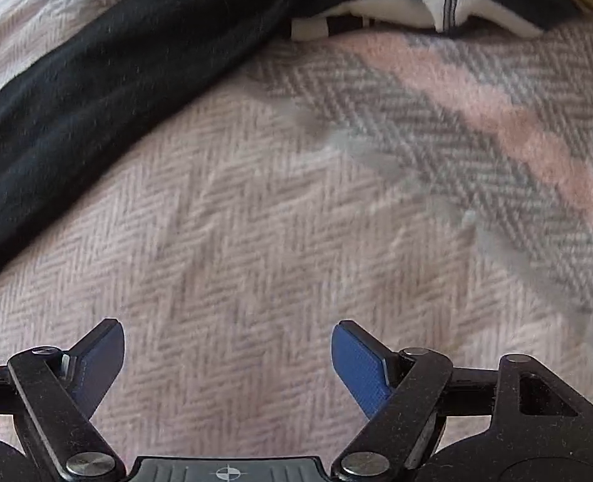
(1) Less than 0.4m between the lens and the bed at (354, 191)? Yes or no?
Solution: yes
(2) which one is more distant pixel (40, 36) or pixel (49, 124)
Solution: pixel (40, 36)
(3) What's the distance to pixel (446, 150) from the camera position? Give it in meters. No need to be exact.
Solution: 0.19m
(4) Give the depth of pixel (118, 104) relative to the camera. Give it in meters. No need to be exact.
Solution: 0.20m
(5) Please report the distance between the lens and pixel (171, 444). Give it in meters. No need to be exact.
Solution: 0.17m
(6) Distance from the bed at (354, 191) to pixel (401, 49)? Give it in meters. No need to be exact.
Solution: 0.08m
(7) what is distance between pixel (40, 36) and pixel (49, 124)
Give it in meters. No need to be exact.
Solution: 0.09m
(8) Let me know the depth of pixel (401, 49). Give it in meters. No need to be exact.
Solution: 0.20m
